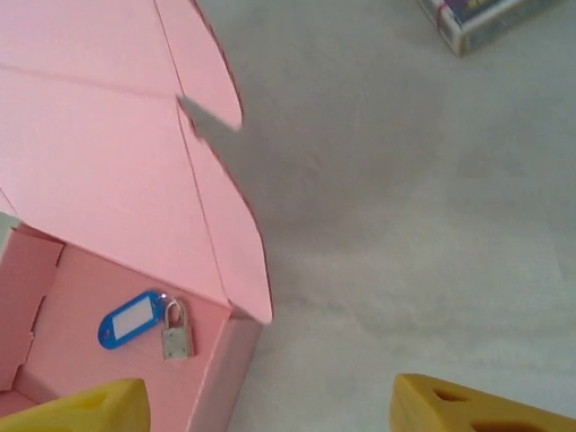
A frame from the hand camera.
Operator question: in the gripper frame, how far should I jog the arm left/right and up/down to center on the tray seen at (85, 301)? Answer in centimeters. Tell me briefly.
Move 11.3cm left and 9.0cm down.

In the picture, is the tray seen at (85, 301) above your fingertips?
Yes.

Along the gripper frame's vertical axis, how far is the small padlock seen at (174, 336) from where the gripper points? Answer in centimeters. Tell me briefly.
The gripper should go 9.0cm down.

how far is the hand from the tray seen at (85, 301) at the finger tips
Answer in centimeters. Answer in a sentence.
Distance from the claw tips to the tray seen at (85, 301) is estimated at 21.9cm.

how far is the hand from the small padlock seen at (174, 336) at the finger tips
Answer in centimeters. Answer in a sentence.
Distance from the claw tips to the small padlock seen at (174, 336) is estimated at 16.8cm.

